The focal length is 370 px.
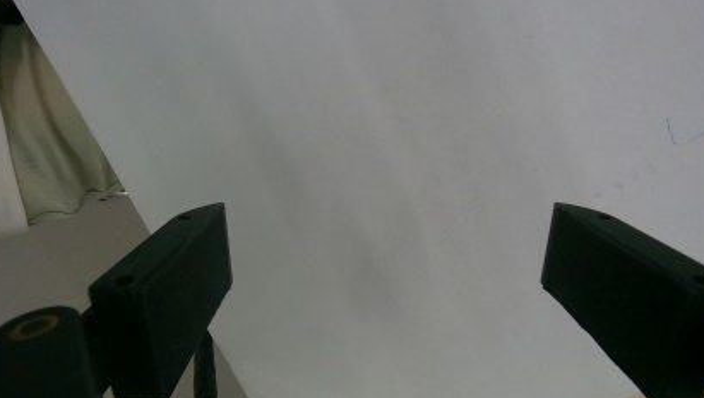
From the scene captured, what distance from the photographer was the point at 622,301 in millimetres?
73

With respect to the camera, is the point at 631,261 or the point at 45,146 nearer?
the point at 631,261

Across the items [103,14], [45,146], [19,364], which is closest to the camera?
[19,364]

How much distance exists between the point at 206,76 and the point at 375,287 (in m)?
0.143

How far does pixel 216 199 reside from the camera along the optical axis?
19.7cm

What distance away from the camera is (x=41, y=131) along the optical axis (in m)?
0.321

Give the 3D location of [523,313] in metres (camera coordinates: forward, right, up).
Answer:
(0.218, 0.101, -0.067)

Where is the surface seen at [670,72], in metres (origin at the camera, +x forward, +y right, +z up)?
(0.204, 0.175, 0.069)

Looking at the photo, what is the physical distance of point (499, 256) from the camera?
21.2cm

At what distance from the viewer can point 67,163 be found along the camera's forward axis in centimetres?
33.7

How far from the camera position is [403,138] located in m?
0.199

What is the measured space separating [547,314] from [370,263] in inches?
4.35

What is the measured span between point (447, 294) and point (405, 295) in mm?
25

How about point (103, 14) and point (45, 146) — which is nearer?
point (103, 14)

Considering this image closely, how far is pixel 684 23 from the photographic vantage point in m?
0.201

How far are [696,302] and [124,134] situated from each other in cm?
22.1

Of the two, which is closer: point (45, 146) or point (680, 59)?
point (680, 59)

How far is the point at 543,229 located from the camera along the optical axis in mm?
212

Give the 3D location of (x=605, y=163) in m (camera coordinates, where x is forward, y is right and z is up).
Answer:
(0.209, 0.143, 0.020)

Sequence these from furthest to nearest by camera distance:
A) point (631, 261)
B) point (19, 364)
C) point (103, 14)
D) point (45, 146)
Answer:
point (45, 146), point (103, 14), point (631, 261), point (19, 364)

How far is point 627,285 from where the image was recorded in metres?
0.071

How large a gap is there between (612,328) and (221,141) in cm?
17.7

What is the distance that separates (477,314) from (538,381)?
60mm
